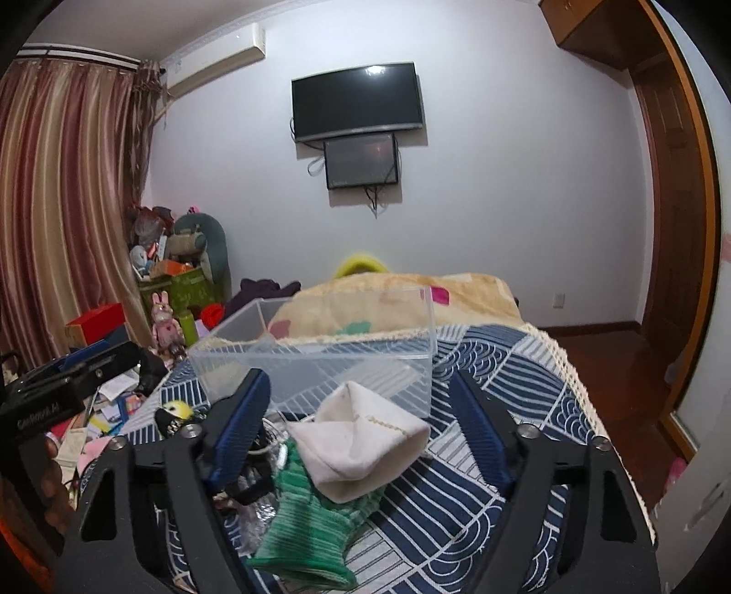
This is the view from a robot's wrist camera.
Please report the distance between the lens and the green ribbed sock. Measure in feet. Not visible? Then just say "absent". 0.4
